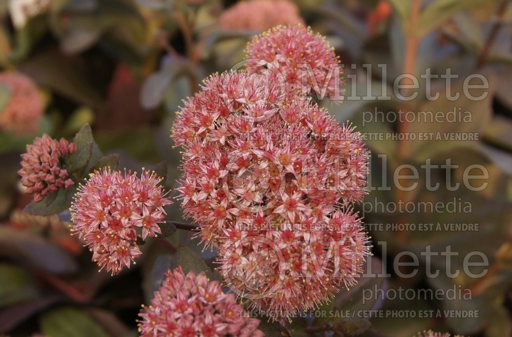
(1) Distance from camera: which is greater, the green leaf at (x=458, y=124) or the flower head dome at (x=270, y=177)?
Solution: the green leaf
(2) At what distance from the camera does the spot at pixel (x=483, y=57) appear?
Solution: About 48.2 cm.
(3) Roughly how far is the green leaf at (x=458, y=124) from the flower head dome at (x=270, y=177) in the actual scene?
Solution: Roughly 20.7 cm in a straight line.
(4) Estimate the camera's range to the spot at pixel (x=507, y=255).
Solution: The camera is 42.8 cm from the spot at pixel (x=507, y=255).
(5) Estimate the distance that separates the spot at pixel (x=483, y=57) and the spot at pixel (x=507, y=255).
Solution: They're about 12.9 cm apart.
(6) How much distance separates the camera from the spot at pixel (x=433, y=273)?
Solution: It's 43.1 cm away.
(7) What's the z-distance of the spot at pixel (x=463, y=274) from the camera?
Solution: That's 43.2 cm.
